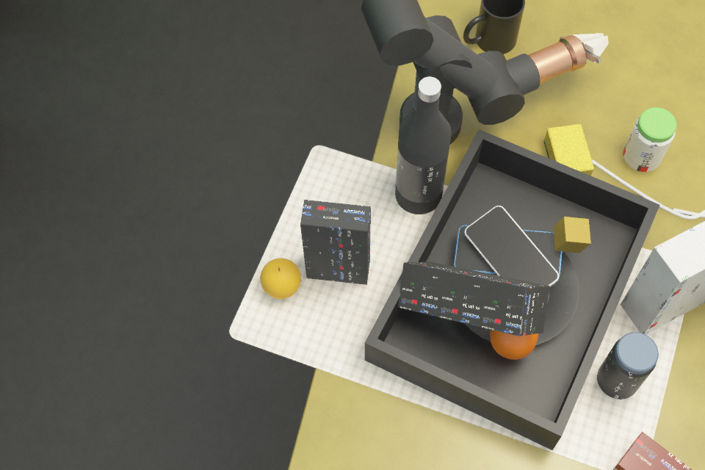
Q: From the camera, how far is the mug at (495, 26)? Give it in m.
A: roughly 1.69 m
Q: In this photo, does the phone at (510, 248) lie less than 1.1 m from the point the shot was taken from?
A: no
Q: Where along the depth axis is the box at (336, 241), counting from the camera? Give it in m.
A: roughly 1.44 m
